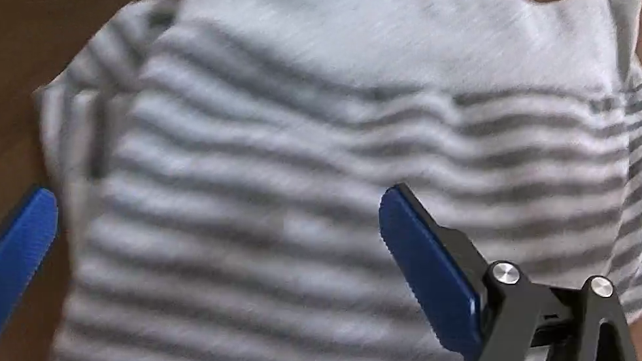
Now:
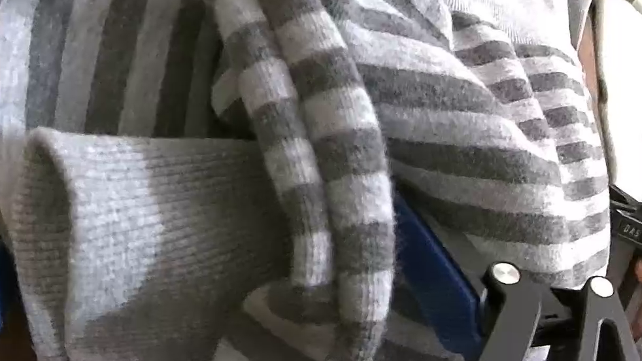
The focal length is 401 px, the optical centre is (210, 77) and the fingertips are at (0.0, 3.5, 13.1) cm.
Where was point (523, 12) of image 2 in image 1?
[496, 56]
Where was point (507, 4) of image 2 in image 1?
[472, 53]
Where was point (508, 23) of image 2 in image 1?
[467, 74]
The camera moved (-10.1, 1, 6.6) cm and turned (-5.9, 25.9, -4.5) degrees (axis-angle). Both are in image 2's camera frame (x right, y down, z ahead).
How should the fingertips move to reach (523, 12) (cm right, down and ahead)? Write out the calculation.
Same point in image 1: (496, 56)
Lens distortion: too large to triangulate
Depth by eye ≈ 17.3 cm
Right of the camera ≈ 17.7 cm
Down from the camera ≈ -3.7 cm
From the fingertips = (right, down, depth) − fingertips = (17.7, -3.7, 17.3) − (0.0, 3.5, 13.1) = (17.7, -7.2, 4.2) cm
Would the fingertips close on that exact spot? no
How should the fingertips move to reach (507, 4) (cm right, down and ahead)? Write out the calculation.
Same point in image 1: (472, 53)
Lens distortion: too large to triangulate
Depth by eye ≈ 17.1 cm
Right of the camera ≈ 16.2 cm
Down from the camera ≈ -4.0 cm
From the fingertips = (right, down, depth) − fingertips = (16.2, -4.0, 17.1) − (0.0, 3.5, 13.1) = (16.2, -7.5, 4.0) cm
Would the fingertips close on that exact spot? no
